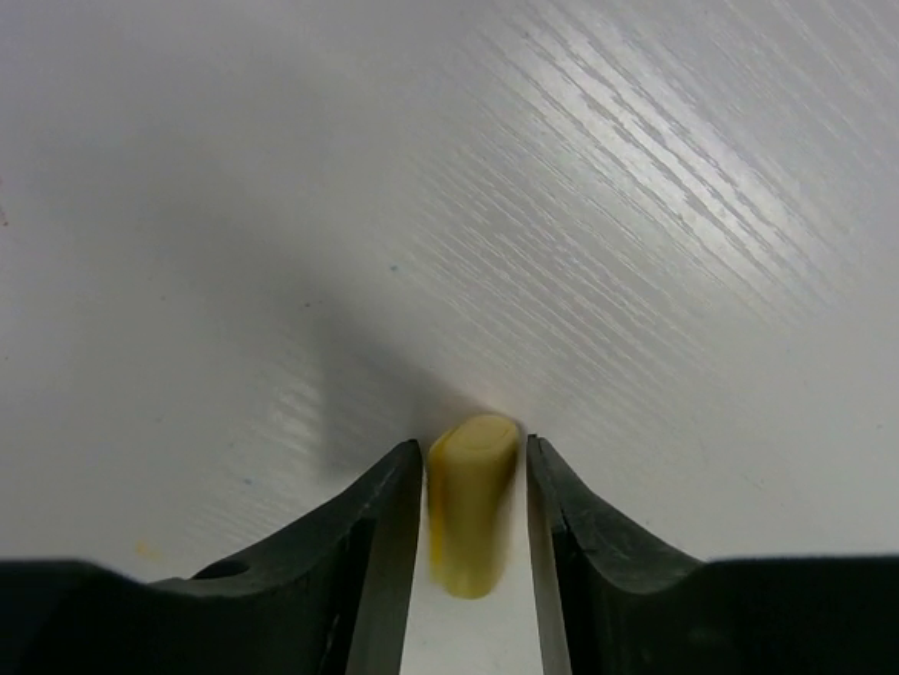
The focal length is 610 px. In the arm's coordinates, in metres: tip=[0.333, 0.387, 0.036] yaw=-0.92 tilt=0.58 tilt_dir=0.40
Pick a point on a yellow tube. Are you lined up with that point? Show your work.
Yellow tube: at (471, 460)
Going straight down, the gripper lands at: (472, 450)
Error right in the image ~ -0.003 m
Error up in the image ~ 0.005 m
Image right, in the arm's axes = (cos(yaw), sin(yaw)) = (cos(-0.92), sin(-0.92)) = (0.606, -0.796)
Image up, in the arm's axes = (-sin(yaw), cos(yaw)) = (0.796, 0.606)
Move = error right * image right + error up * image up = -0.003 * (0.606, -0.796) + 0.005 * (0.796, 0.606) = (0.002, 0.005) m
New position = tip + move = (0.333, 0.387) + (0.002, 0.005) = (0.335, 0.392) m
Length of the move = sqrt(0.002**2 + 0.005**2) = 0.005 m
Lined up (within 0.02 m)? 0.005 < 0.02, so yes
